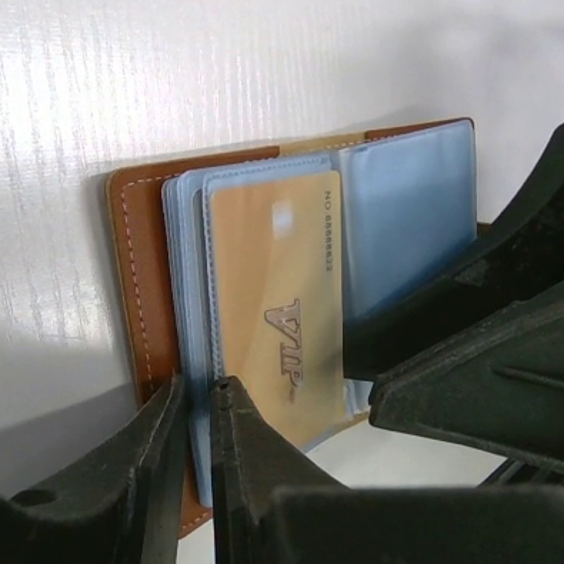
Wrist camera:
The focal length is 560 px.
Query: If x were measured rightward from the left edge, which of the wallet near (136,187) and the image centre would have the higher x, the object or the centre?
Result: The centre
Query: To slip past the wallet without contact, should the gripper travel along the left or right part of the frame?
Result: Right
